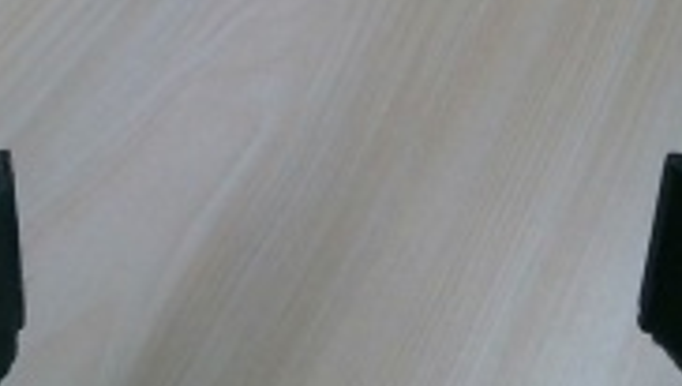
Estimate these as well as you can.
Query: Estimate the camera's range to pixel (481,148). Tell me briefly.
Result: The range from the camera to pixel (481,148) is 26.3 cm.
Query: What depth would a depth sensor at the camera report for pixel (211,80)? Use a full sentence.
Result: From the viewpoint of this photo, pixel (211,80) is 25.4 cm away.
Query: What's the camera's distance to pixel (163,166)? Tell me briefly.
Result: The depth at pixel (163,166) is 23.9 cm.
Query: Give me the depth of pixel (16,80). Tell me briefly.
Result: The camera is separated from pixel (16,80) by 24.1 cm.
Query: In this photo, does pixel (279,305) lie less than 50 cm from the point the shot was taken from? Yes or no?
Result: yes
